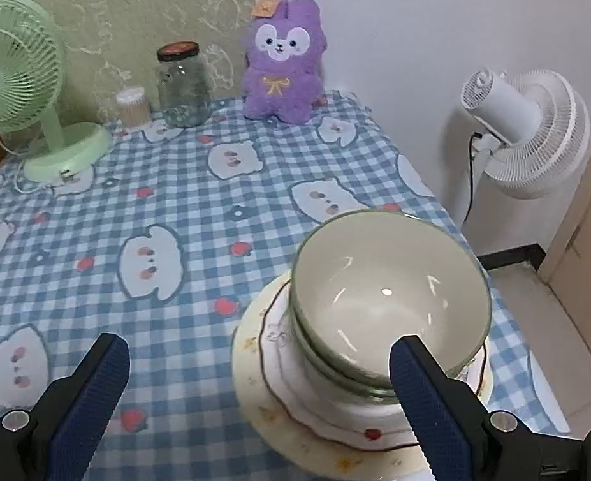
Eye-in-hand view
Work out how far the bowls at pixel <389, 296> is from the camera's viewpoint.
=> 10.7 in.
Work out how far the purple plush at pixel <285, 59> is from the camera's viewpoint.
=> 23.2 in.
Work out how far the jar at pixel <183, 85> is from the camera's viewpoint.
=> 23.2 in.
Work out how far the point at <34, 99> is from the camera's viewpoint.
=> 16.9 in.
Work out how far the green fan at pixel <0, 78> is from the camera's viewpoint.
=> 14.8 in.
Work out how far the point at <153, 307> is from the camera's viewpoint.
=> 14.7 in.
